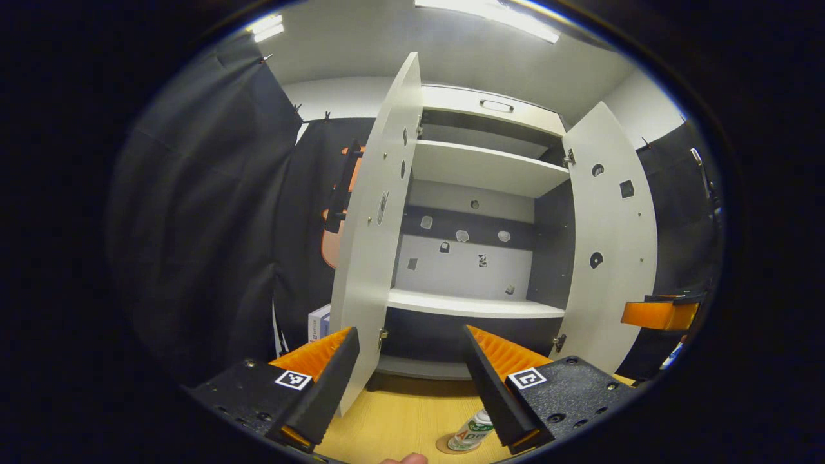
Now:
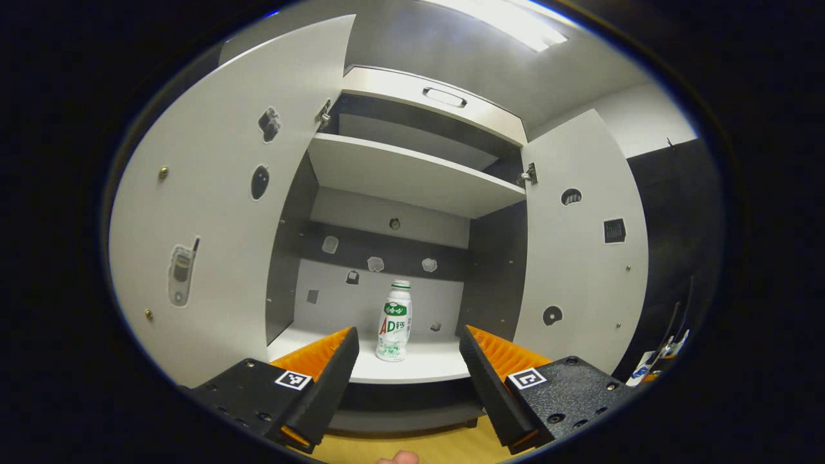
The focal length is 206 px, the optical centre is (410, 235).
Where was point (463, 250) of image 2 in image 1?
[530, 224]
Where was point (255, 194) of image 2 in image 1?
[399, 176]
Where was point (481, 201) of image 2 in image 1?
[539, 183]
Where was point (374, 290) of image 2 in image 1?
[461, 257]
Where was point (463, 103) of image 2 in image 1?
[510, 109]
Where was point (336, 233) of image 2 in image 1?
[430, 213]
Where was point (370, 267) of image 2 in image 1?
[458, 238]
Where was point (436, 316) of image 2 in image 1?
[511, 280]
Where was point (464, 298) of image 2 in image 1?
[533, 264]
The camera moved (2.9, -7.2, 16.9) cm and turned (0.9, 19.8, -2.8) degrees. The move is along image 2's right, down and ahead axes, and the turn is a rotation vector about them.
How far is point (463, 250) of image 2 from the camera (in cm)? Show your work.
Match in image 1: (530, 224)
Lens distortion: too large to triangulate
Estimated depth ~ 64.9 cm
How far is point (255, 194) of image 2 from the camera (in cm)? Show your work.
Match in image 1: (399, 176)
Lens distortion: too large to triangulate
Estimated depth ~ 17.2 cm
